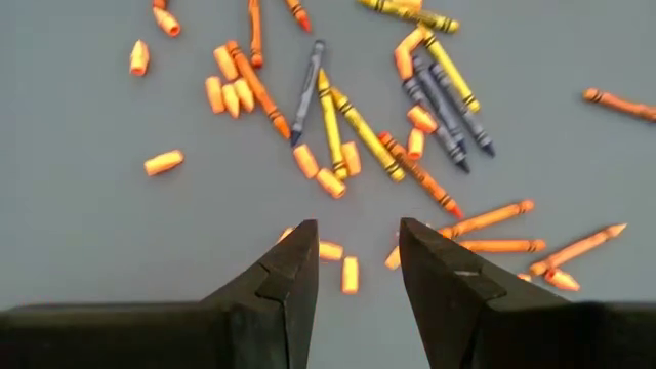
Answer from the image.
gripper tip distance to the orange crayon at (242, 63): 20.5 cm
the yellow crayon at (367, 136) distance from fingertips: 16.6 cm
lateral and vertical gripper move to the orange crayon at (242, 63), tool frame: 7.8 cm to the left and 5.2 cm up
